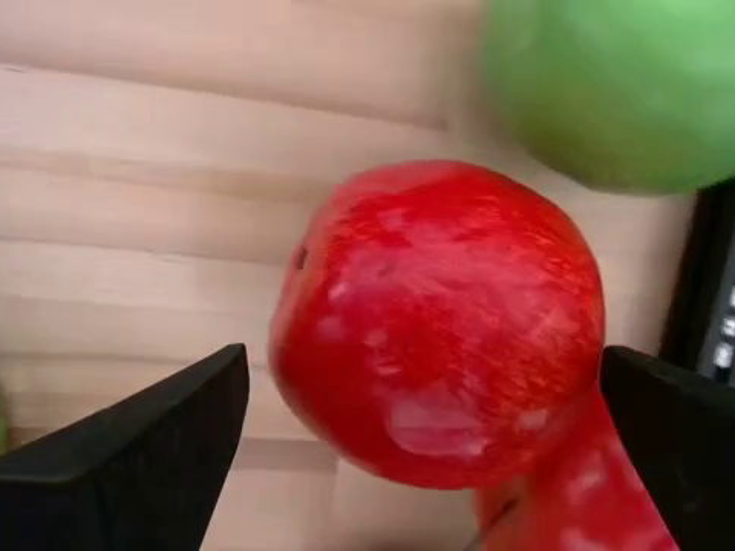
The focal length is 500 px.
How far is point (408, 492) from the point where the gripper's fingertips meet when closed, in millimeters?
101

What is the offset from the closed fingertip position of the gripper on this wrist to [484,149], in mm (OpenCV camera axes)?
(25, -61, 55)

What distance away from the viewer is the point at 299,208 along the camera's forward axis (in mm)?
164

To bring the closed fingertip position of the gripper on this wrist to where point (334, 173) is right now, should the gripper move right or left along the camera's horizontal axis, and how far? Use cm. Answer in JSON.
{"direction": "left", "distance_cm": 2.5}

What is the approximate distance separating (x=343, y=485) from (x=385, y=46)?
15.5 centimetres

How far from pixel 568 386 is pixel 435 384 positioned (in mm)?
26

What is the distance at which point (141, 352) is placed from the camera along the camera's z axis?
0.171 meters

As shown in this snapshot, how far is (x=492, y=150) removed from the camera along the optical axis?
16.4 centimetres

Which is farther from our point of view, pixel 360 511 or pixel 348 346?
pixel 360 511

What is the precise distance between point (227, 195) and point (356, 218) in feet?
0.265

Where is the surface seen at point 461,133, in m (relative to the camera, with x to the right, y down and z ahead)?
(0.031, -0.047, 0.162)

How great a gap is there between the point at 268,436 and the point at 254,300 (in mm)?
51

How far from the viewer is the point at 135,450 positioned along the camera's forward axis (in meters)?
0.066

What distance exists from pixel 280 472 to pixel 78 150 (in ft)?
0.422

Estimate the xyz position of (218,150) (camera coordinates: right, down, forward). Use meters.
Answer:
(-0.048, -0.040, 0.160)

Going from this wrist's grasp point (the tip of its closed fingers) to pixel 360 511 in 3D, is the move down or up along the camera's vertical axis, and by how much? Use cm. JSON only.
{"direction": "down", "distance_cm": 7.1}

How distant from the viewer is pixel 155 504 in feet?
0.233

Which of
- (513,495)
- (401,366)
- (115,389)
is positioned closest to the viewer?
(401,366)

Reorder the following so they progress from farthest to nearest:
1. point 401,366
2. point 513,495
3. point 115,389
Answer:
point 115,389
point 513,495
point 401,366

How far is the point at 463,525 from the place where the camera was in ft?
0.629

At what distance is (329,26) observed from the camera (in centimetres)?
15.4

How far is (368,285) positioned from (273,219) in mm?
83

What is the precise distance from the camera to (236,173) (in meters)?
0.161

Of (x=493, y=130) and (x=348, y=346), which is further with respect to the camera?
(x=493, y=130)

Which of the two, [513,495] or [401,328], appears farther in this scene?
[513,495]

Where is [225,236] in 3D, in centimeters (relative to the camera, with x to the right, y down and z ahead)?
(-4.7, -1.3, 16.5)

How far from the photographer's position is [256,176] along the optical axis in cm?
16.2
